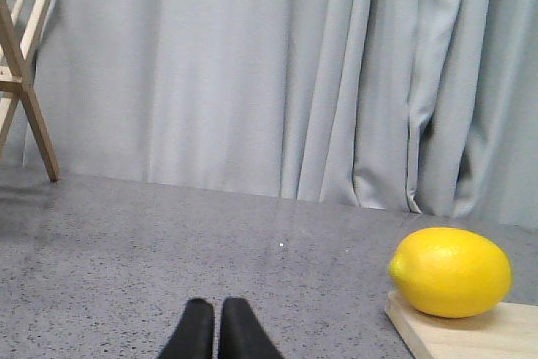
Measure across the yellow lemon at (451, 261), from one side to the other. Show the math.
Real span ~ 6.4 cm
Edges: (451, 227), (451, 318)
Span in the image = 318 - 227 = 91 px
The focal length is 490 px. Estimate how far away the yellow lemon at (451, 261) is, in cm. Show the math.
Distance from the camera = focal length * real span / span in the image = 490 * 6.4 / 91 = 34.5 cm
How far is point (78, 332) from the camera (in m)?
0.325
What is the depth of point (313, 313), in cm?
38.5
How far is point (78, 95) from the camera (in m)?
0.680
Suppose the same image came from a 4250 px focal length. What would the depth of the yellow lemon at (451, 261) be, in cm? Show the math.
Distance from the camera = focal length * real span / span in the image = 4250 * 6.4 / 91 = 298.9 cm
